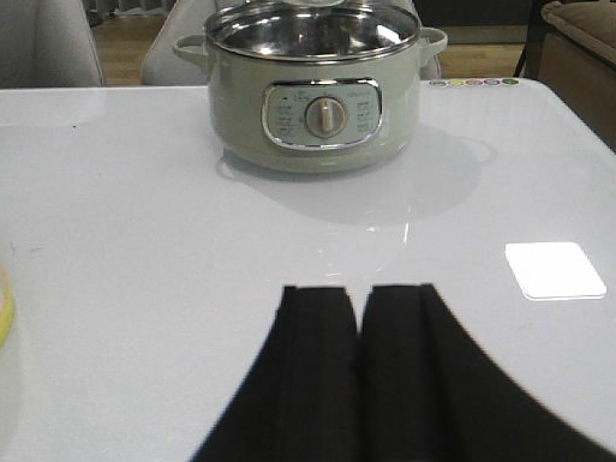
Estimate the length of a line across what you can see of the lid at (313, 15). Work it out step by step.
Real size ≈ 23.0 cm
Edges: (218, 12), (417, 20)
Size in pixels = √((417 − 218)² + (20 − 12)²) = 199 px
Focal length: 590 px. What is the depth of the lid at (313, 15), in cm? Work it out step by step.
Depth = focal length × real size / size in pixels = 590 × 23.0 / 199 = 68.2 cm
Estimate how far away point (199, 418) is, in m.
0.384
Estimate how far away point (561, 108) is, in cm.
82.9
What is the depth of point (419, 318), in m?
0.106
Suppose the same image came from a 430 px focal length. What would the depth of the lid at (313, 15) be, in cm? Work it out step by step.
Depth = focal length × real size / size in pixels = 430 × 23.0 / 199 = 49.7 cm
